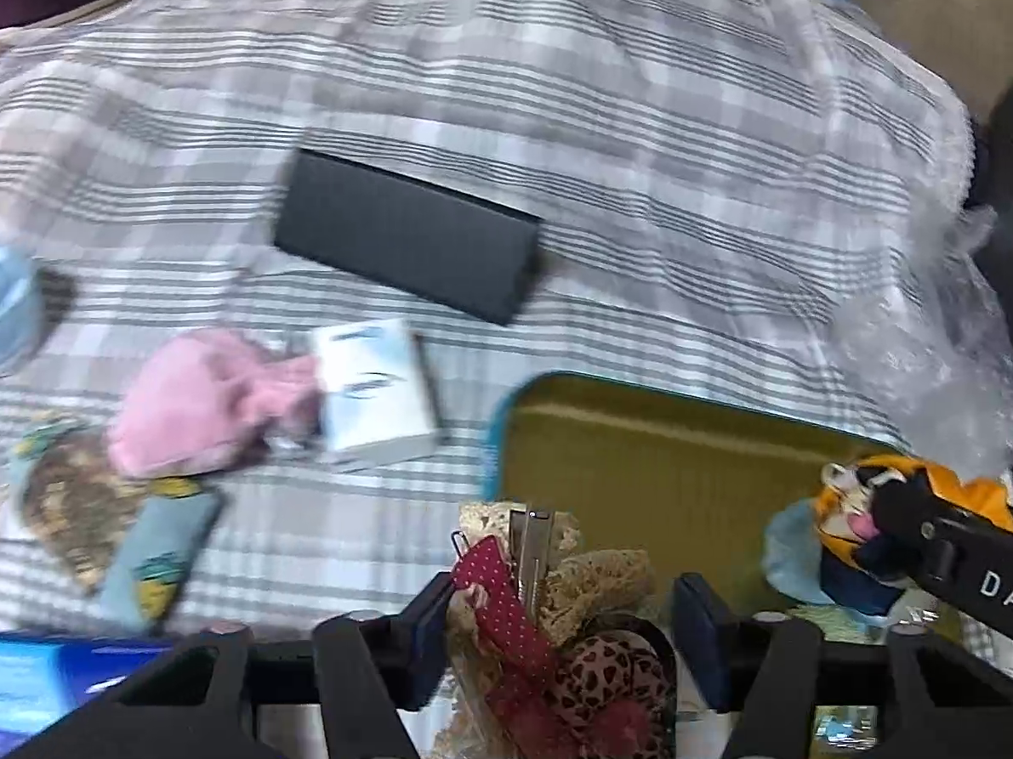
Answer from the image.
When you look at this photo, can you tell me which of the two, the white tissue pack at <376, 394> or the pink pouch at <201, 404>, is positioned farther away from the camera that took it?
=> The white tissue pack
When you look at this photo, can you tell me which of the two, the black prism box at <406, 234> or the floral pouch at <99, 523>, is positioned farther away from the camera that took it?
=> The black prism box
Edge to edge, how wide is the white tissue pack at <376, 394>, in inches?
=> 2.1 inches
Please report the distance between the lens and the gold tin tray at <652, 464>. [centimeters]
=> 34.9 centimeters
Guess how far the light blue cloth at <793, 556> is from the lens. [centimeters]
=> 33.3 centimeters
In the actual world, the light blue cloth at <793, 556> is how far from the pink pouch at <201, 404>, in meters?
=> 0.311 meters
